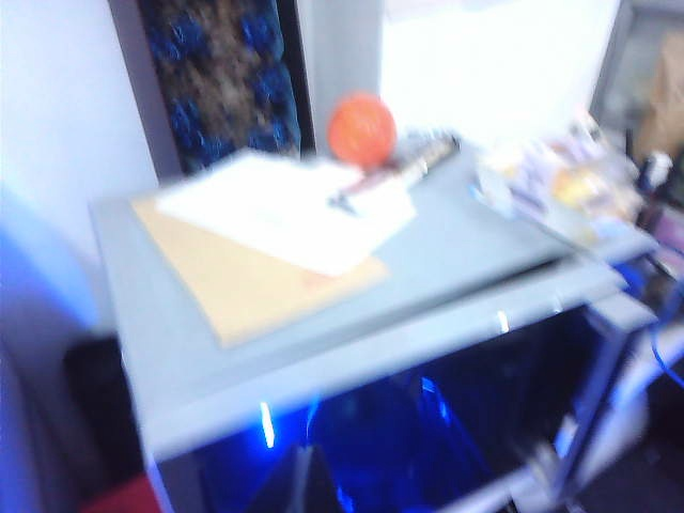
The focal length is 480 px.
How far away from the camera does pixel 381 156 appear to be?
507mm

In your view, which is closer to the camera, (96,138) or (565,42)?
(96,138)

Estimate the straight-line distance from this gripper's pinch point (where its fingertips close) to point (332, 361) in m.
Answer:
0.218

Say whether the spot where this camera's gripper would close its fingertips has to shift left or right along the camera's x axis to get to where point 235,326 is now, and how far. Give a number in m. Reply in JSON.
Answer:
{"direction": "left", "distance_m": 0.070}

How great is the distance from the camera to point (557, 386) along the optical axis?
45.0cm

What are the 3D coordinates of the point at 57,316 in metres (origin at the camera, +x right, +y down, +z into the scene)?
(-0.466, 0.094, 0.774)

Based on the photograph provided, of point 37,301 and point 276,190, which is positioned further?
point 37,301

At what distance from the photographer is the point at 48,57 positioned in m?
0.620

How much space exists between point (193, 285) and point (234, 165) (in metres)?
0.211

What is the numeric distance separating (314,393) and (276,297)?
88 millimetres

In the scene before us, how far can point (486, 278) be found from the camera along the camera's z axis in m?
0.383

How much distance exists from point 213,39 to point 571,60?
68.8 cm

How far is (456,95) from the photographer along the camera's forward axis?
32.32 inches

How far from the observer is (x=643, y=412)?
84.2 centimetres

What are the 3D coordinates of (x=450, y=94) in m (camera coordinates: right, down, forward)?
(0.165, -0.272, 0.811)

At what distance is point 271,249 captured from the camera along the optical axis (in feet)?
1.334

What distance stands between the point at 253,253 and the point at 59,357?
23.40 inches

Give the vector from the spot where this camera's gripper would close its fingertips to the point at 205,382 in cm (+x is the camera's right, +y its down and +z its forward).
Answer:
(-7.9, 3.8, 20.0)

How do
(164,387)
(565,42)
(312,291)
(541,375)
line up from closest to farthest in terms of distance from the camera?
1. (164,387)
2. (312,291)
3. (541,375)
4. (565,42)

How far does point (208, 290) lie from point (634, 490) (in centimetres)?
75.9

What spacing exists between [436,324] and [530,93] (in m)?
0.744

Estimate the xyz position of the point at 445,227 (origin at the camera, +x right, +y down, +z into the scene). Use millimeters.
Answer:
(86, -28, 442)

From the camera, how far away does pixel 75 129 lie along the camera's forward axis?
2.205 ft

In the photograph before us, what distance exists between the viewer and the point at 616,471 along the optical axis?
0.788 meters

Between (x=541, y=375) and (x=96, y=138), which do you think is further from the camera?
(x=96, y=138)

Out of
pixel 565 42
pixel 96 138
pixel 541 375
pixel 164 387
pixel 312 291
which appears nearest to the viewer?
pixel 164 387

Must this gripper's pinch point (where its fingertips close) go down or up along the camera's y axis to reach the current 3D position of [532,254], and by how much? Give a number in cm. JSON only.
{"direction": "up", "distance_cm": 4.0}
